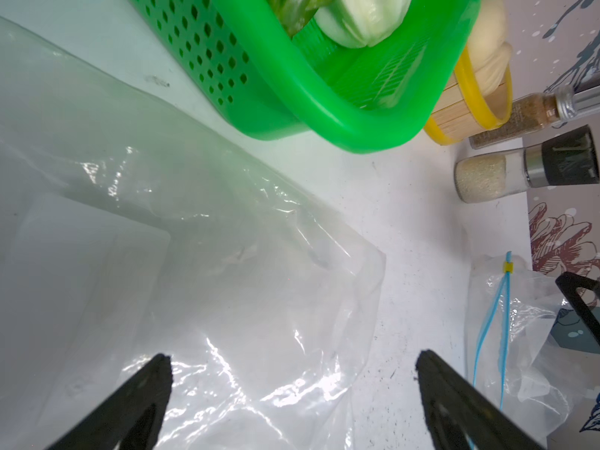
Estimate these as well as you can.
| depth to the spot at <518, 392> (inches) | 15.5 |
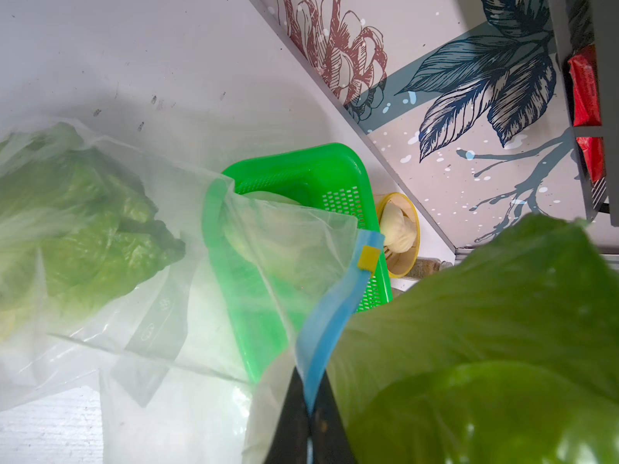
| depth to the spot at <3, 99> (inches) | 8.9 |
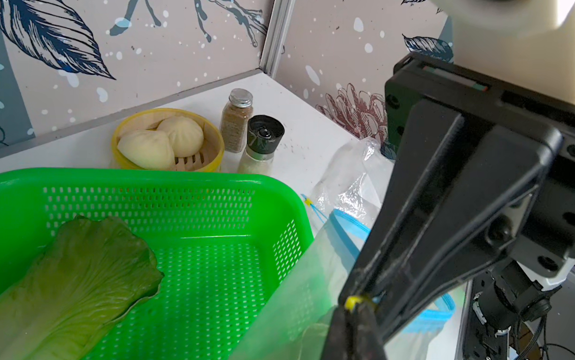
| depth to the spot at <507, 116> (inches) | 4.0 |
